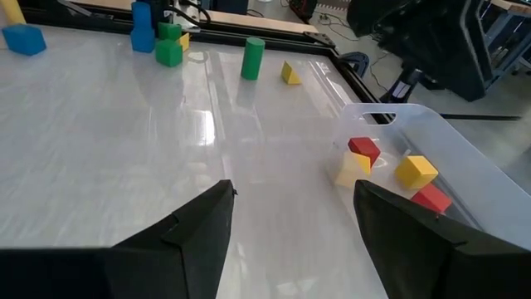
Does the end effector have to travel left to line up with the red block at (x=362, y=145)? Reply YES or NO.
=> NO
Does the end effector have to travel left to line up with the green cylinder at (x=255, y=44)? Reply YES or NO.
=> YES
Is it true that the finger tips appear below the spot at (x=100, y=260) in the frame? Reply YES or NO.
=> NO
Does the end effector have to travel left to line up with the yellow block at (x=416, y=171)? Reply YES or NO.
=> NO
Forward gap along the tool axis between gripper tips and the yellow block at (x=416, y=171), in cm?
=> 20.5
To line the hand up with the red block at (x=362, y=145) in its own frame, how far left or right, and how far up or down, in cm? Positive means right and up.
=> [11.0, -5.8]
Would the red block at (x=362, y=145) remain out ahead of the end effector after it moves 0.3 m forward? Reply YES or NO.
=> NO
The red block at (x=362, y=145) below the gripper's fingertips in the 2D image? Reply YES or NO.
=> NO
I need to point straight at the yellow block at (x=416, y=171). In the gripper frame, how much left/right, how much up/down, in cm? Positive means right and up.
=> [17.5, -8.6]
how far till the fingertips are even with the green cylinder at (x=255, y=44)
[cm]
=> 36.8
